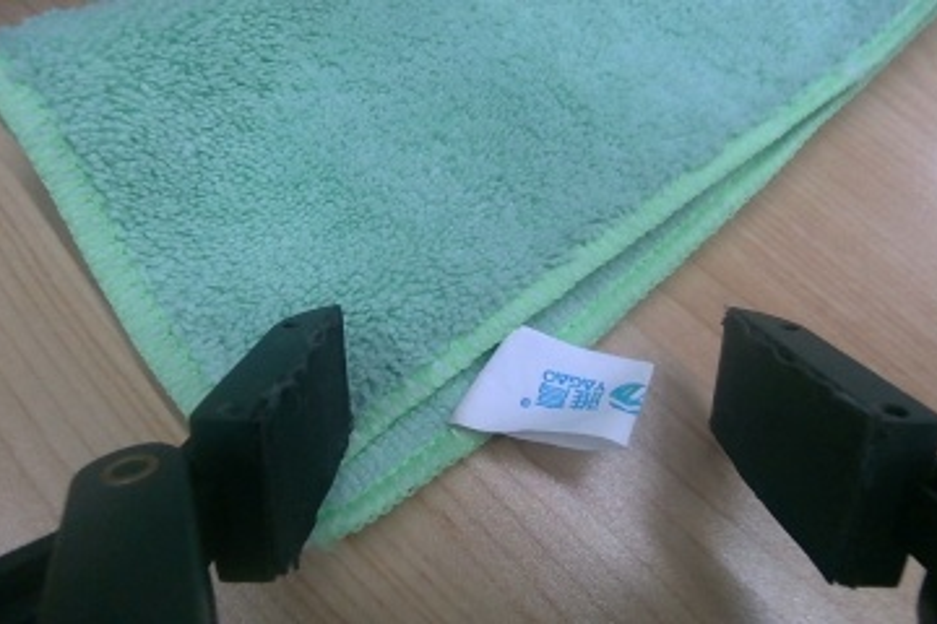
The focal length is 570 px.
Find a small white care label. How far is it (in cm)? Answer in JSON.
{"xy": [555, 393], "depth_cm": 10.0}
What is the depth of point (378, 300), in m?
0.11
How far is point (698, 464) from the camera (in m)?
0.10
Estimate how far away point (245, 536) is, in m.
0.06
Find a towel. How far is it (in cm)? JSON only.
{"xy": [454, 167], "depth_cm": 12.4}
